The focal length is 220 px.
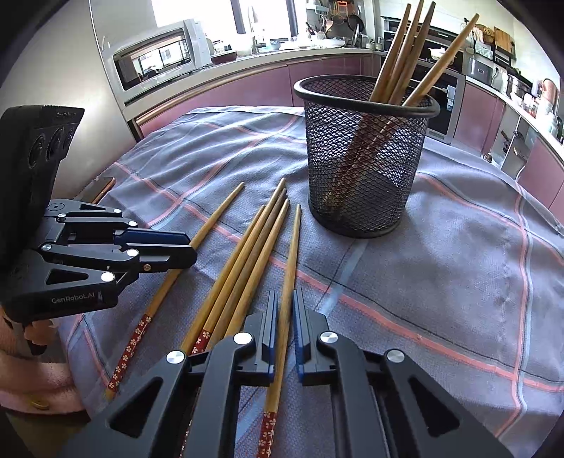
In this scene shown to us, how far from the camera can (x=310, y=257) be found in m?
0.14

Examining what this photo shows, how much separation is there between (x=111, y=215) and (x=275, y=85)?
92.5 centimetres

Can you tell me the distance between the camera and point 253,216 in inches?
6.88

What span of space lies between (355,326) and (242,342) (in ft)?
0.22

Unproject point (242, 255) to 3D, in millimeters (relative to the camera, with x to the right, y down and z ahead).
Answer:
(-28, 8, 149)

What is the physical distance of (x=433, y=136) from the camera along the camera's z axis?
158.8 centimetres

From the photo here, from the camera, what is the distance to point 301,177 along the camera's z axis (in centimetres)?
19.7

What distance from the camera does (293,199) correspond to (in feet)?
0.60

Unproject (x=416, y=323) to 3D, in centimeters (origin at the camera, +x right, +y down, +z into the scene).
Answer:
(8.1, 4.8, 10.6)

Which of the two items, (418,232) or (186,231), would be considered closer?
(418,232)

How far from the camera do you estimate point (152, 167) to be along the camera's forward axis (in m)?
0.26

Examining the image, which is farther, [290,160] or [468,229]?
[290,160]

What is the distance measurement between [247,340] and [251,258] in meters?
0.08

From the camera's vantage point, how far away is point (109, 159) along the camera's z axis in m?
0.36

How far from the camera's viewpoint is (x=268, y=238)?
156 millimetres

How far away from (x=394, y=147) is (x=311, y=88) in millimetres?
73

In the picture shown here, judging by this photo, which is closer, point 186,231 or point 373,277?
point 373,277

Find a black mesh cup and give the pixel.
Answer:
[367, 169]
